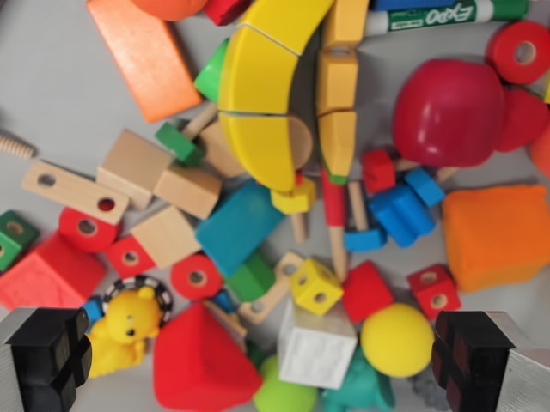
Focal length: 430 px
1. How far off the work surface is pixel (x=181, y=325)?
3.3 cm
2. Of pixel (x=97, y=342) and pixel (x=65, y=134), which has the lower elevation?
pixel (x=65, y=134)
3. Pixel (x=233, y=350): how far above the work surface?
4.6 cm
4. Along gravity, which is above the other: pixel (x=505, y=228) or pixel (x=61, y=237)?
pixel (x=505, y=228)
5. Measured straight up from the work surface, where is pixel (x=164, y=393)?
6.4 cm
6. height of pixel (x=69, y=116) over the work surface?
0.0 cm
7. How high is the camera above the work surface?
35.3 cm
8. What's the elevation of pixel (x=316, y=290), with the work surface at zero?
3.4 cm
